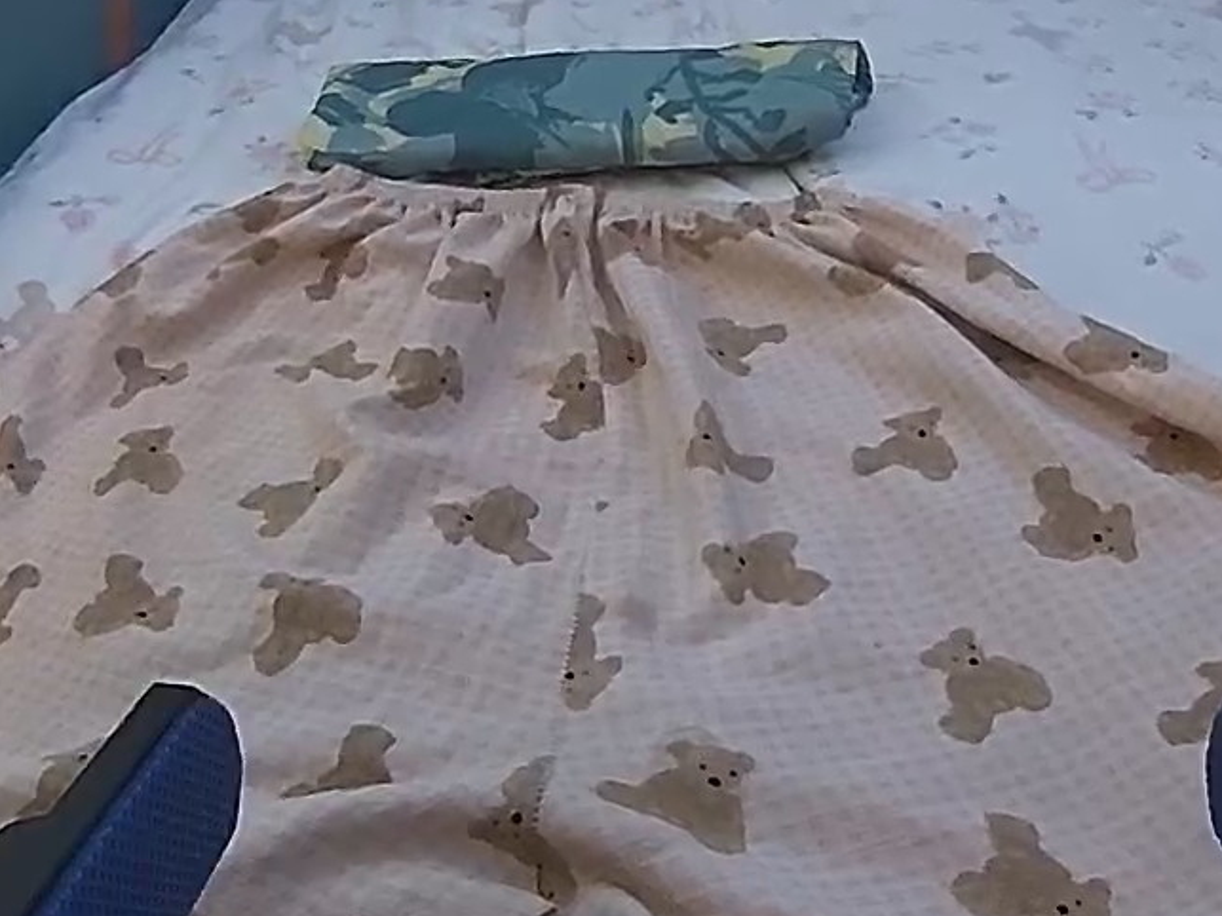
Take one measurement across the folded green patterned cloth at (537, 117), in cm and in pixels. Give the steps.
Physical size ≈ 31.2 cm
Opposite edges: (301, 130), (869, 100)
Size in the image = √((869 - 301)² + (130 - 100)²) = 569 px
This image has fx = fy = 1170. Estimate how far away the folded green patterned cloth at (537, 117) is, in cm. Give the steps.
Depth = focal length · physical size / size in the image = 1170 · 31.2 / 569 = 64.2 cm
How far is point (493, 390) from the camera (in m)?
0.476
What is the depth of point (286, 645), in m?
0.356
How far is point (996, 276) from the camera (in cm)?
50.4
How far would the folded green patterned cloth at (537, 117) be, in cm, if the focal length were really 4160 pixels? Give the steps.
Depth = focal length · physical size / size in the image = 4160 · 31.2 / 569 = 228.1 cm
